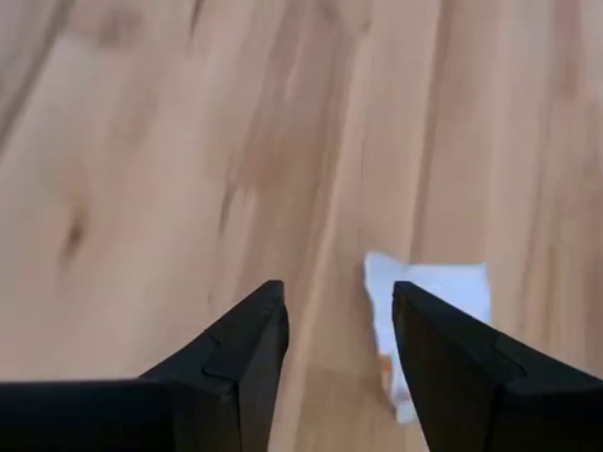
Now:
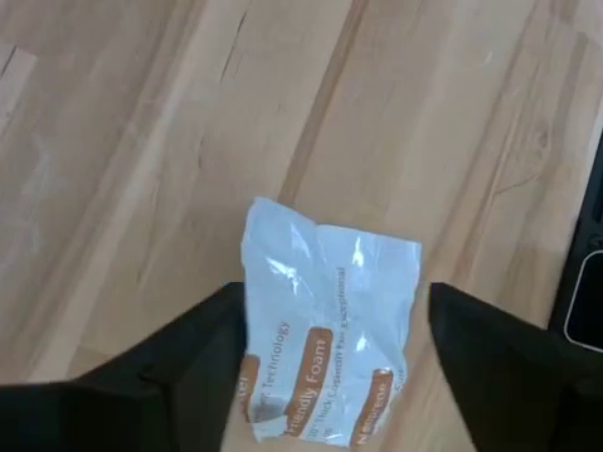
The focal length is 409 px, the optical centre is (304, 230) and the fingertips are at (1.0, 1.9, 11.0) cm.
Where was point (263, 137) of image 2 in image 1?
[391, 210]
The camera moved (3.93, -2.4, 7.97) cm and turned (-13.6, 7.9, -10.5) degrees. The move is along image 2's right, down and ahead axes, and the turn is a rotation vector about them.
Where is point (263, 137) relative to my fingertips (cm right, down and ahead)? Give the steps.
Match in image 1: (391, 210)
Lens distortion: small
Corrected for the turn = (391, 210) rotated by (13.6, -7.9, 10.5) degrees = (347, 123)
Disparity in x = 347 - 263 = 84 px
Pixels from centre = 347 - 304 = 43 px
Depth = (focal length * move right - pixels from centre * move ahead) / disparity = (409 * 3.93 - 43 * 7.97) / 84 = (1607.37 - 342.71) / 84 = 1264.66 / 84 = 15.1 cm
Right of the camera = (x - centre x) * depth / focal length = (263 - 304) * 15.1 / 409 = -1.5 cm
Down from the camera = (y - centre y) * depth / focal length = (137 - 230) * 15.1 / 409 = -3.4 cm
From the fingertips = (right, down, depth) - fingertips = (-1.5, -3.4, 15.1) - (1.0, 1.9, 11.0) = (-2.5, -5.3, 4.1) cm
Would closing now pinch that exact spot? no
